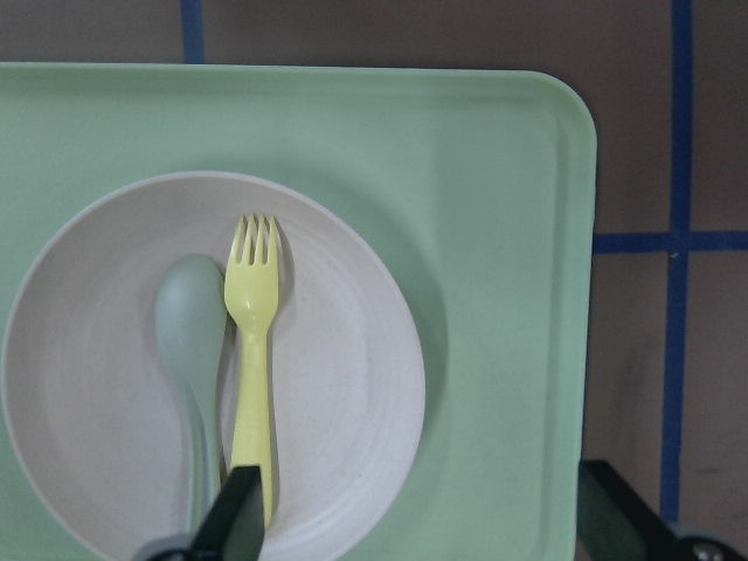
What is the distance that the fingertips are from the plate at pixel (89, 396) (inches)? 8
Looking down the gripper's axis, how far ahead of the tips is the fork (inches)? 4
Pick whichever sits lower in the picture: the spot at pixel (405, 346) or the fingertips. The fingertips.
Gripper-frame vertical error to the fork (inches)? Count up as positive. 2
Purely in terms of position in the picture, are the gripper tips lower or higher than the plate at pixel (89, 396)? Lower.
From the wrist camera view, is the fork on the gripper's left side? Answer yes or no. Yes.
